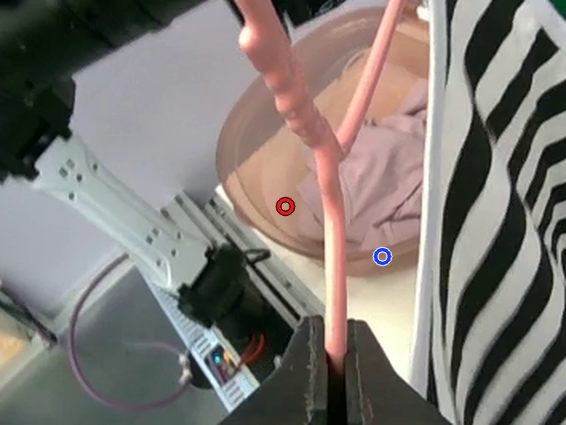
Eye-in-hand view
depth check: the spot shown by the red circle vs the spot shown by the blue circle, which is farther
The spot shown by the red circle.
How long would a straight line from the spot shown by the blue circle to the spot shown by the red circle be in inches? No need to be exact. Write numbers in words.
Seven inches.
